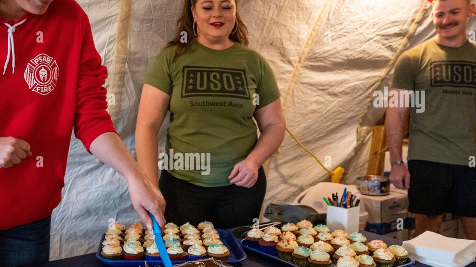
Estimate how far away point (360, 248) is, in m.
1.714
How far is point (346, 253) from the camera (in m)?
1.617
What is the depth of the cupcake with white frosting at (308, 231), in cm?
190.7
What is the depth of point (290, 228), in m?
1.946
